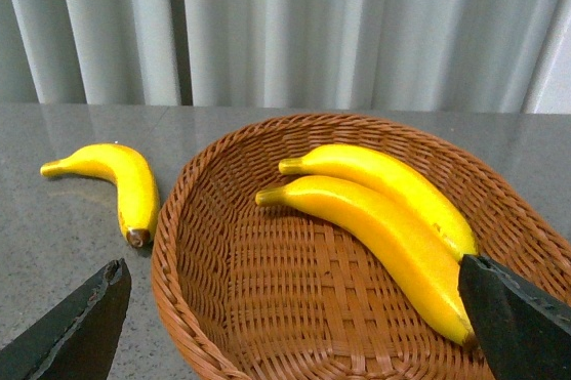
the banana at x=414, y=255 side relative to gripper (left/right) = right
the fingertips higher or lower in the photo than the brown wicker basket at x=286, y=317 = higher
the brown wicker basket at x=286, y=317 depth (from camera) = 11 in
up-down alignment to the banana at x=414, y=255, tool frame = 5 in down
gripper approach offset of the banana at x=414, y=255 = 5 in
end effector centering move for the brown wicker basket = 1 in right, 6 in down
